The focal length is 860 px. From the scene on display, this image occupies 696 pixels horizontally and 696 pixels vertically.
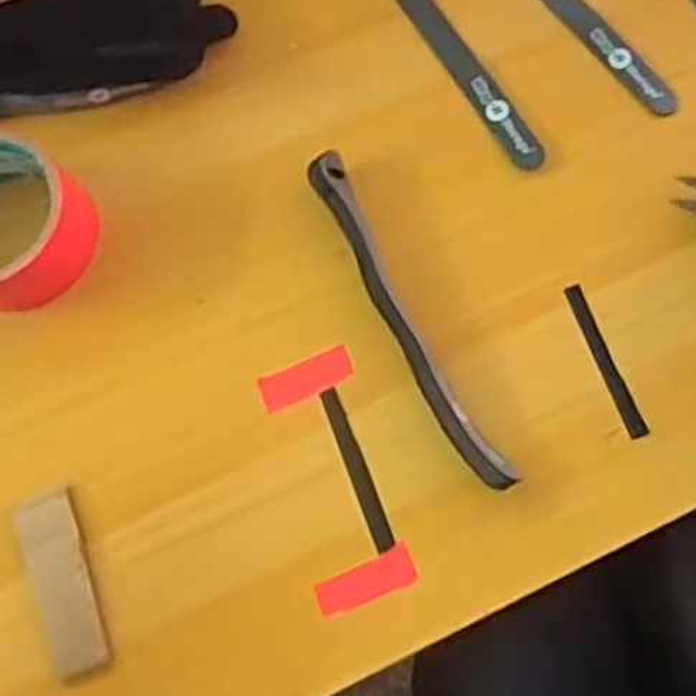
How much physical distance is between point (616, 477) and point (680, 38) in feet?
0.848

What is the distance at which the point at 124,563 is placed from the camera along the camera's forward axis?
454 millimetres

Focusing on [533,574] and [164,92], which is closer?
[533,574]

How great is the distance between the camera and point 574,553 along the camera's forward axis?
17.09 inches

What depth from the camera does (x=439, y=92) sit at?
0.485m

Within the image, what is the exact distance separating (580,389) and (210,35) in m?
0.300

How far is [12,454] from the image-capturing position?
1.529 feet

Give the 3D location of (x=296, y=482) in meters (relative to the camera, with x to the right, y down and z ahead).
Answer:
(-0.025, 0.066, 0.454)

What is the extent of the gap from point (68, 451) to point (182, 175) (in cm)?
15.9

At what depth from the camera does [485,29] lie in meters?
0.489

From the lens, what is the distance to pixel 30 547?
0.455 meters

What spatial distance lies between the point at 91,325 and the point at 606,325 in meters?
0.278

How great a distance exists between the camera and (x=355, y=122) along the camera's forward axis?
0.489 m

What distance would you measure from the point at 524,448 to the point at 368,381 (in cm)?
8.8

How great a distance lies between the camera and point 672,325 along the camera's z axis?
437 millimetres

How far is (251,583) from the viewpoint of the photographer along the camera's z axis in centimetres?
44.4

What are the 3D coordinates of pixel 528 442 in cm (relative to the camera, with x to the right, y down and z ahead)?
(9.4, 4.8, 44.8)

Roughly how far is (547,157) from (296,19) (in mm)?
177

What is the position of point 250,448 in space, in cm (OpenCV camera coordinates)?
(-4.9, 4.9, 46.2)

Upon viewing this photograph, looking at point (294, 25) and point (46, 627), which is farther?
point (294, 25)
